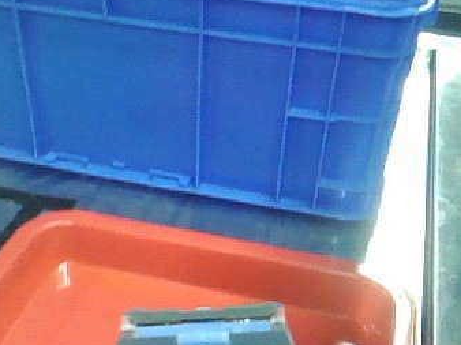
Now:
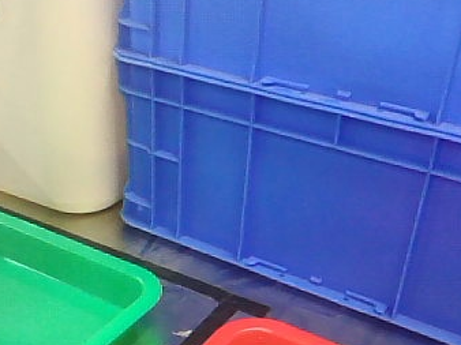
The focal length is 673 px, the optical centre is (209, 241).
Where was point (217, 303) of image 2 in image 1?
[20, 206]
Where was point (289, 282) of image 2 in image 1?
[93, 172]
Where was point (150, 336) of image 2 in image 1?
out of view
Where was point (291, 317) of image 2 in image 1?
[99, 205]
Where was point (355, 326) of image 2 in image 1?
[163, 203]
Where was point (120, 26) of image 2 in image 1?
out of view
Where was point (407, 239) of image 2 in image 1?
[195, 106]
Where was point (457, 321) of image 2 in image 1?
[255, 179]
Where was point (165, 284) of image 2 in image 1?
out of view
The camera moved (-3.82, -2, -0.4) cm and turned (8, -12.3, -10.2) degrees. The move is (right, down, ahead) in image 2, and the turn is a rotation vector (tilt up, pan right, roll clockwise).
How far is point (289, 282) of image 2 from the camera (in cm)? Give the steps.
Match in image 1: (93, 172)
Lens distortion: small
Corrected for the turn = (93, 172) rotated by (-8, 12.3, 10.2) degrees = (244, 260)
Parallax in x = 244 - 289 = -45 px
Pixels from centre = 244 - 209 = 35 px
Depth = (focal length * move right - pixels from centre * move ahead) / parallax = (673 * (-3.82) - 35 * (-0.4)) / (-45) = (-2570.86 - (-14)) / (-45) = -2556.86 / (-45) = 56.8 cm
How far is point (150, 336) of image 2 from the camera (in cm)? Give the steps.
Match in image 1: out of view, so can't triangulate
Depth by eye ≈ 51.1 cm
